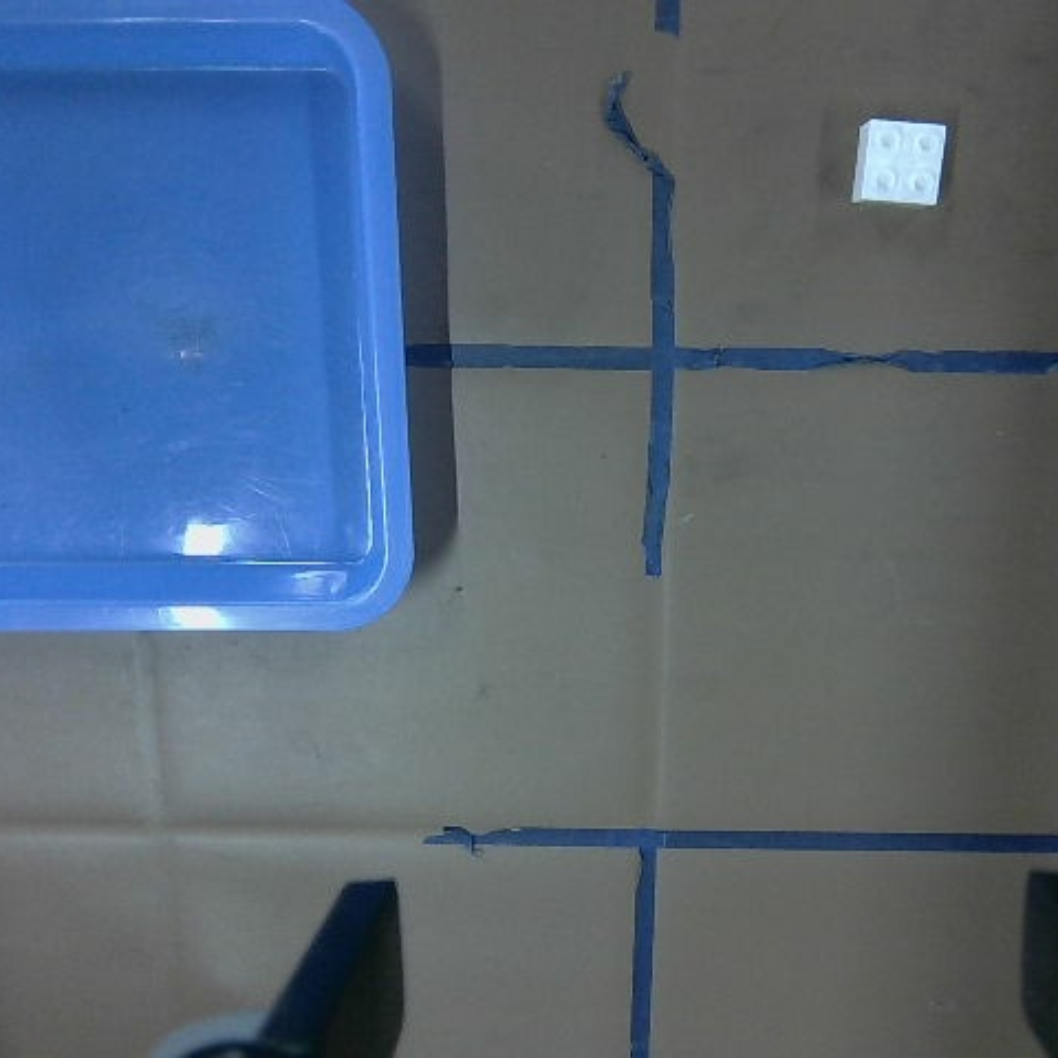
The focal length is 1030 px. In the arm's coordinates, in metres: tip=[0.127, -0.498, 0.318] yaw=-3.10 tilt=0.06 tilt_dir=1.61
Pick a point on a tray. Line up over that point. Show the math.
Tray: pixel (166, 333)
Spot straight below the gripper: (657, 534)
Offset right in the picture ~ -0.219 m
Offset up in the picture ~ 0.098 m
Picture right, in the arm's axes = (cos(yaw), sin(yaw)) = (cos(-3.10), sin(-3.10)) = (-0.999, -0.042)
Picture up, in the arm's axes = (-sin(yaw), cos(yaw)) = (0.042, -0.999)
Move = offset right * picture right + offset up * picture up = -0.219 * (-0.999, -0.042) + 0.098 * (0.042, -0.999) = (0.223, -0.089) m
Target = tip + move = (0.127, -0.498) + (0.223, -0.089) = (0.350, -0.587) m
Distance to move = sqrt(0.223**2 + (-0.089)**2) = 0.240 m
Lined up already (within 0.02 m)? 0.240 >= 0.02, so no
